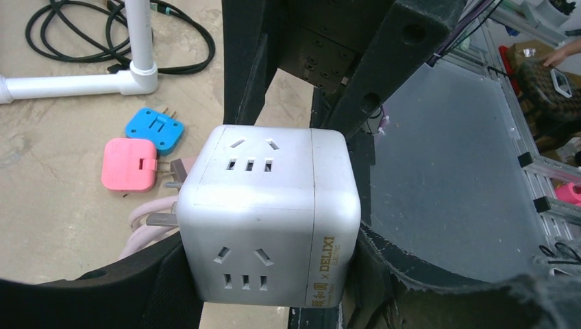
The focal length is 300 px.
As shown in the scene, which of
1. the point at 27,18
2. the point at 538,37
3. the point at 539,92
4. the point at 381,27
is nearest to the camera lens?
the point at 381,27

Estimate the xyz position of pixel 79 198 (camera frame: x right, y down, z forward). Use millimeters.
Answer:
(-252, 37, 339)

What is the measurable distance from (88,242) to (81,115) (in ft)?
0.574

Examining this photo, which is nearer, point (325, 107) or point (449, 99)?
point (325, 107)

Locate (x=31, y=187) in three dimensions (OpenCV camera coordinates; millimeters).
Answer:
(-298, 23, 328)

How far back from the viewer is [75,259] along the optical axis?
1.019 ft

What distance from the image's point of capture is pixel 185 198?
0.088 m

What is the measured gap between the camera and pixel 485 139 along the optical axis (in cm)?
67.3

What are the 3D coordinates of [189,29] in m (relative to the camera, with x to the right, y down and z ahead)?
(-0.191, -0.248, 0.529)

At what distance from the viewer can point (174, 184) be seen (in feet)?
1.204

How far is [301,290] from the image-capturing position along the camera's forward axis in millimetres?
105

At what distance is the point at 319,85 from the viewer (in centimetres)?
18.5

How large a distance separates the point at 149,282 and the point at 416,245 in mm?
460

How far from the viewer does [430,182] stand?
1.778ft

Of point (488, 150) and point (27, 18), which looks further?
point (488, 150)

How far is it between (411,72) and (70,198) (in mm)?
385

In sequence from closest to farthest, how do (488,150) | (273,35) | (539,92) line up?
(273,35) → (488,150) → (539,92)

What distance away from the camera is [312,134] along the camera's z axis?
0.121 meters

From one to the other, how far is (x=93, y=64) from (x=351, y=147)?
422 mm

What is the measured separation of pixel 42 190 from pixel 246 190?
0.363 m

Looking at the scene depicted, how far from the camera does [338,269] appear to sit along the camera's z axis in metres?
0.100

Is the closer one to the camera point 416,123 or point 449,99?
point 416,123

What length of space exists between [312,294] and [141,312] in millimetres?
58
